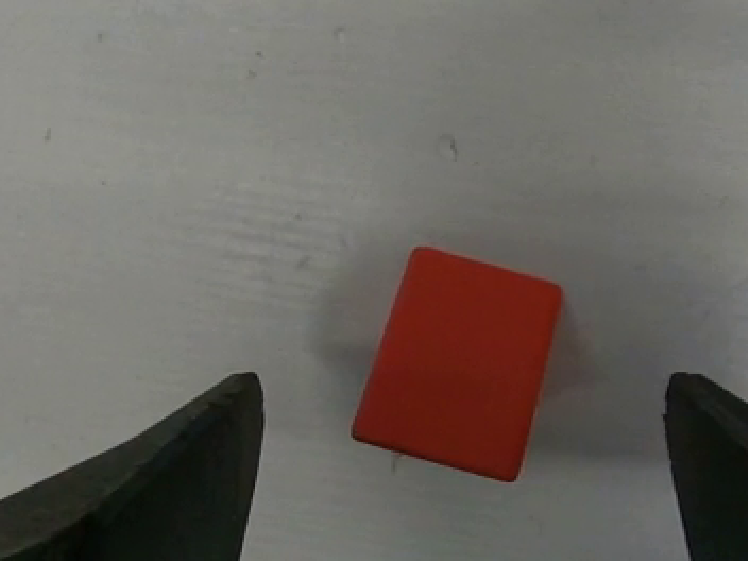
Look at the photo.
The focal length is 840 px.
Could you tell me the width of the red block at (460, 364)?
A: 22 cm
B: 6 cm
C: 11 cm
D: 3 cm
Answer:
D
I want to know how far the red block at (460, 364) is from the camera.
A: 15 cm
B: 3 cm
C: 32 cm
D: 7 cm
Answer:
A
